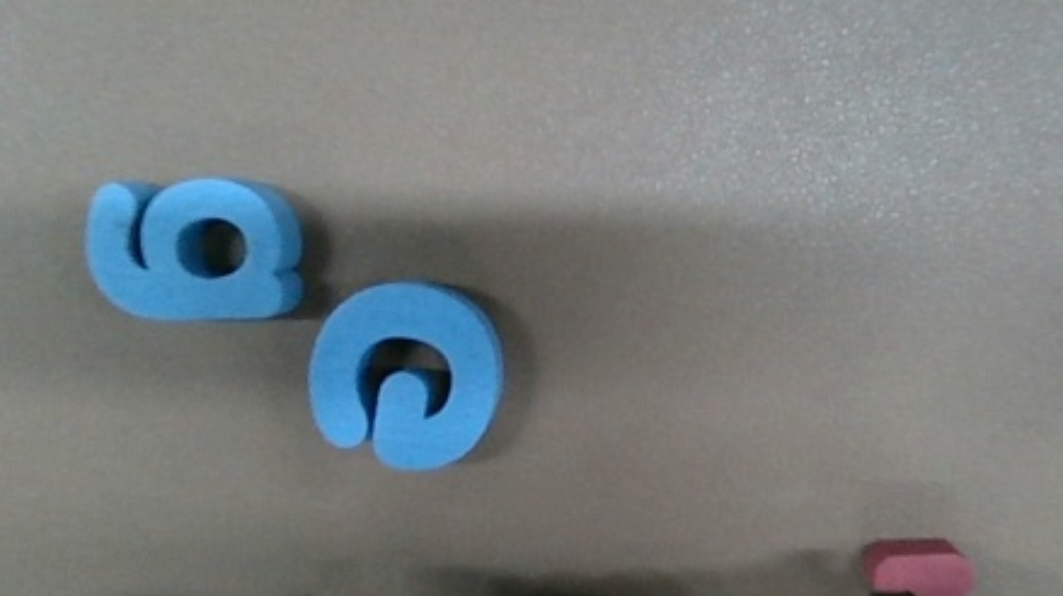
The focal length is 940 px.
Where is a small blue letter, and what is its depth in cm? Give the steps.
Position in the image: (148, 265)
Opposite edges: (85, 249), (299, 249)
Size in pixels = 299 − 85 = 214 px
Physical size ≈ 3.4 cm
Depth = focal length × physical size / size in pixels = 940 × 3.4 / 214 = 14.9 cm
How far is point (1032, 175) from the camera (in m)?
0.161
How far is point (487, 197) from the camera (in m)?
0.161
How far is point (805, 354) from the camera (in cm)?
16.3
